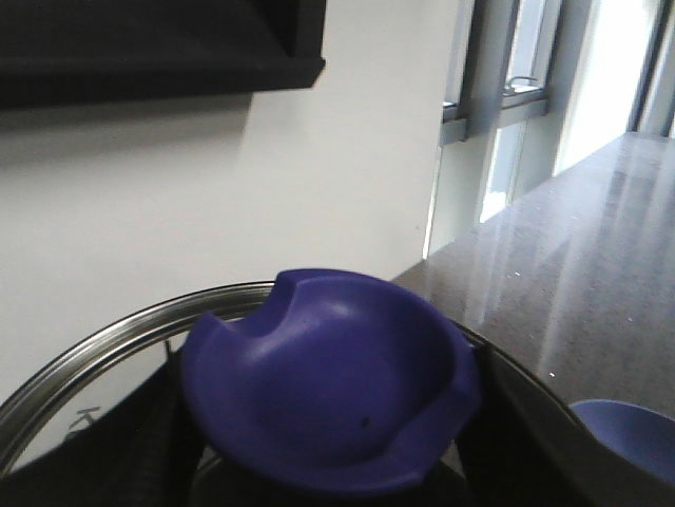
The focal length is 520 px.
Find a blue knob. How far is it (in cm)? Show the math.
Location: (328, 400)
Edge pixels: (202, 317), (449, 440)
Size in the image = sqrt((449 - 202)^2 + (440 - 317)^2) = 276 px
Physical size: about 6.0 cm
Distance from the camera = focal length * physical size / size in the image = 520 * 6.0 / 276 = 11.3 cm
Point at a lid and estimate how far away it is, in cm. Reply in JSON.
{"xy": [105, 338], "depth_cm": 18.3}
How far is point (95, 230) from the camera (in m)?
0.37
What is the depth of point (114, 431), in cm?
7.5
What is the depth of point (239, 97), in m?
0.45
